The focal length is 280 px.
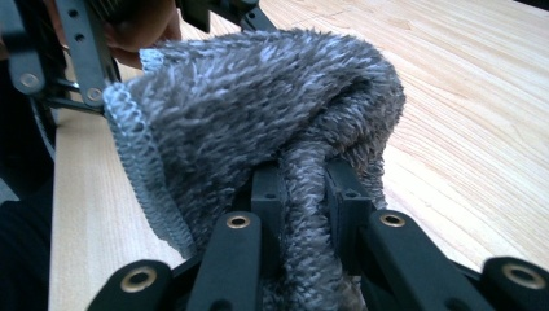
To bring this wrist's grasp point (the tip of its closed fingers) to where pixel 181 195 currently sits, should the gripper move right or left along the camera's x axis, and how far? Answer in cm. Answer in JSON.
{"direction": "left", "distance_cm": 3.5}

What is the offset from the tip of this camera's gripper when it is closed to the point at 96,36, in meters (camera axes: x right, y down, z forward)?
(-0.080, -0.054, 0.000)

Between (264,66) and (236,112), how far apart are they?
0.015m

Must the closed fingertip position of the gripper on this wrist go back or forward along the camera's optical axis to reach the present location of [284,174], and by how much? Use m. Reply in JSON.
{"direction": "back", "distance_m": 0.026}

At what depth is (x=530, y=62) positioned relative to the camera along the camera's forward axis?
0.972ft

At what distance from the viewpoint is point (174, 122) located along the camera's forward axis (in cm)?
6.9

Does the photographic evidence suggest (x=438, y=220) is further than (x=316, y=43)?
Yes

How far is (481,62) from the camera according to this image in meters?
0.301

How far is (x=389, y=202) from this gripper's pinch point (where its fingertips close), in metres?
0.110

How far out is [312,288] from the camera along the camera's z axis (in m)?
0.076

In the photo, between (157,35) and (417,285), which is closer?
(417,285)

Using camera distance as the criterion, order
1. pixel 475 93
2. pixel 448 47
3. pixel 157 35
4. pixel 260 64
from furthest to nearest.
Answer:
1. pixel 448 47
2. pixel 475 93
3. pixel 157 35
4. pixel 260 64

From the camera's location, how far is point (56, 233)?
0.190 metres

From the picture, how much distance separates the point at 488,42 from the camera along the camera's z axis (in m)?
0.328

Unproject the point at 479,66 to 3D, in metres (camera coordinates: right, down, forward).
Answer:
(0.218, -0.094, 0.296)

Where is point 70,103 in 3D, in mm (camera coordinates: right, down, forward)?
(-82, -21, 113)

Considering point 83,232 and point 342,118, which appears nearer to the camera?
point 342,118

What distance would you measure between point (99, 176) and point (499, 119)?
33.7 cm

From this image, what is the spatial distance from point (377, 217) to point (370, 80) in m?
0.043

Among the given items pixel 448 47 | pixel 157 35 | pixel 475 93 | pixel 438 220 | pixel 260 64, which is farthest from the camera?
pixel 448 47

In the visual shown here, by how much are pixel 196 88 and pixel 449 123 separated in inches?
9.52

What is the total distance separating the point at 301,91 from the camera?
83 mm

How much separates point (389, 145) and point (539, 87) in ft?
0.575

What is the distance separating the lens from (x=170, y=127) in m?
0.069

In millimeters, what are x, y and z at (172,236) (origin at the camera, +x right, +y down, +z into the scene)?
(-30, 24, 85)

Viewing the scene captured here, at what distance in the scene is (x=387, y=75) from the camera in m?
0.088

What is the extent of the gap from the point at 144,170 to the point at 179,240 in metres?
0.027
